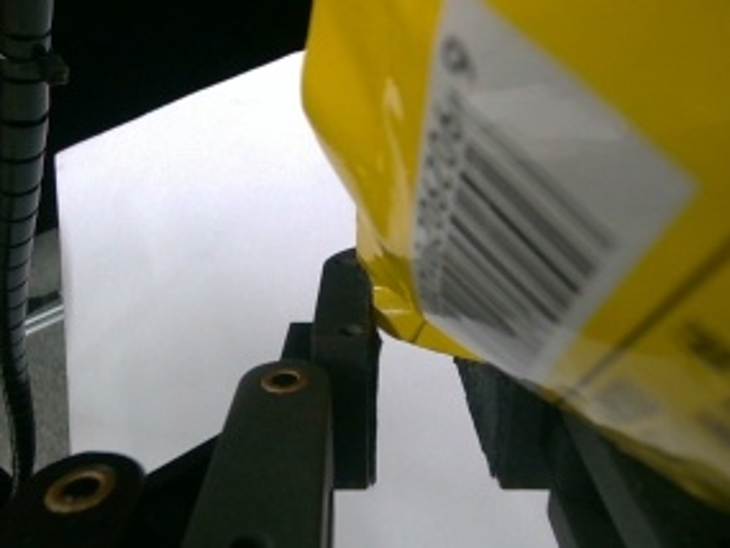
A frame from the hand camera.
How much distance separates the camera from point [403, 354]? About 23.3 cm from the camera.
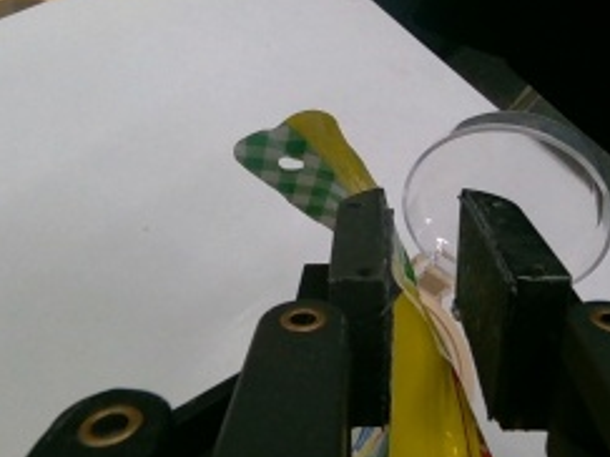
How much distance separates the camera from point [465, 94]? About 44.9 cm from the camera.
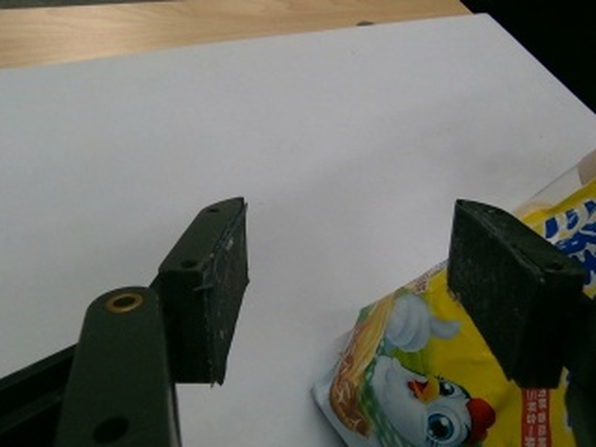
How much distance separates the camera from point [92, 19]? About 35.4 cm from the camera.
